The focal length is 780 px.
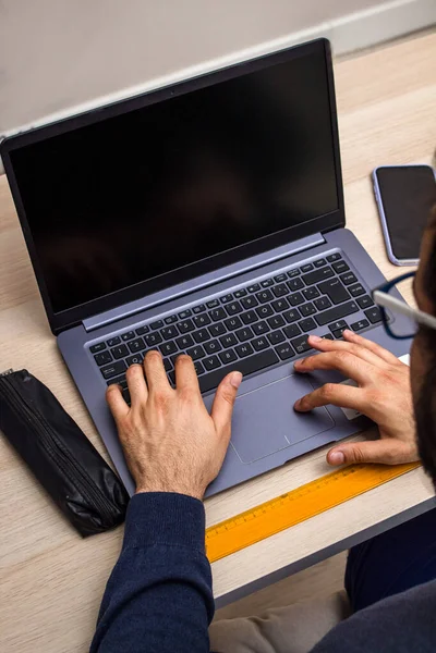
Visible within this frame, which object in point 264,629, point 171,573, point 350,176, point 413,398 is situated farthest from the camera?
point 350,176

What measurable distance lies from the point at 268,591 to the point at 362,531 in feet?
2.51

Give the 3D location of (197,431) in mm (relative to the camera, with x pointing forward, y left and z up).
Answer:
(998, 26, -134)

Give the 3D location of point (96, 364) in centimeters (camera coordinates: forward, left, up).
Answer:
(110, 17, -5)

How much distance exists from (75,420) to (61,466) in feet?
0.29

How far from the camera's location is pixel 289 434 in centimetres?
102

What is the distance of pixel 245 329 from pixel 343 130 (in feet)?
1.59

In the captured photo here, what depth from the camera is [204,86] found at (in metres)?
1.04

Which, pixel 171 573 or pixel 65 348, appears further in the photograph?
pixel 65 348

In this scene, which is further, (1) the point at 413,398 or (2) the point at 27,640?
(2) the point at 27,640

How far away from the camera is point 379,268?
47.1 inches

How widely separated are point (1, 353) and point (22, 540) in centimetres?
29

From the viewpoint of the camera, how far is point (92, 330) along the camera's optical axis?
1.13 metres

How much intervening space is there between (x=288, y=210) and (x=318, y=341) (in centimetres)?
22

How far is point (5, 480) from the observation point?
3.33 ft

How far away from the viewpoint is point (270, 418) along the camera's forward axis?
104 cm

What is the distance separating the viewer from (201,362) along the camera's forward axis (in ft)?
3.56

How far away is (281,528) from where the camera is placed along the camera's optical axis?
96 centimetres

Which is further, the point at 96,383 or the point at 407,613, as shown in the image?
the point at 96,383

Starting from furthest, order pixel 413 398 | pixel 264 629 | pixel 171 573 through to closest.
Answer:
1. pixel 264 629
2. pixel 171 573
3. pixel 413 398

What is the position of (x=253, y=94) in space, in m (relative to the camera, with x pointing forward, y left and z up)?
(1.07, -0.05, 0.32)

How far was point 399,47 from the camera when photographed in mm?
1511

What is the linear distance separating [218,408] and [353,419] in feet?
0.59
